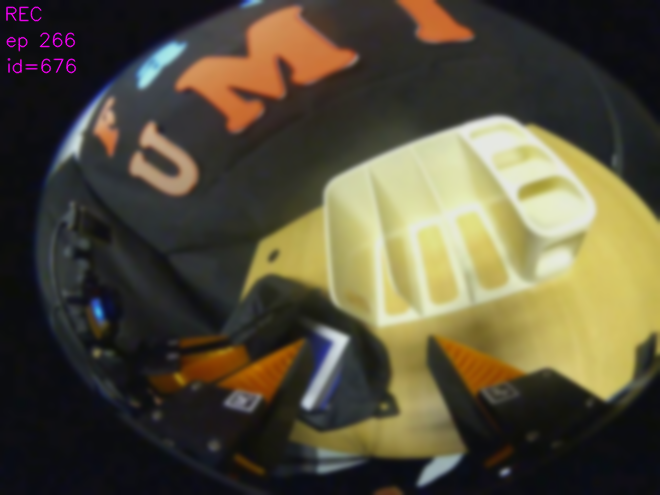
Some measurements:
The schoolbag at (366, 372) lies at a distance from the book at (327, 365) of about 7.1 centimeters.
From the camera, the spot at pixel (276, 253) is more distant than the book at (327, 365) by 41.8 centimeters.
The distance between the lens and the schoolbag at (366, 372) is 26.5 centimeters.
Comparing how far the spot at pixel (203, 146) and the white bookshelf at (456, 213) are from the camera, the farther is the spot at pixel (203, 146).
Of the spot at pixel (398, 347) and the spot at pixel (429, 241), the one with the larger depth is the spot at pixel (429, 241).
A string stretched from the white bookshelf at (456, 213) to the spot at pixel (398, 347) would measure 29.6 centimeters.
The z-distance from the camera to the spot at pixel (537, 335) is 16.1 centimeters.
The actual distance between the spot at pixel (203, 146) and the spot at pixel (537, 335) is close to 80.5 centimeters.
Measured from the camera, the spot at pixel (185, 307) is 76.9 centimeters away.
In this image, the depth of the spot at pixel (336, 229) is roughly 35.7 centimeters.
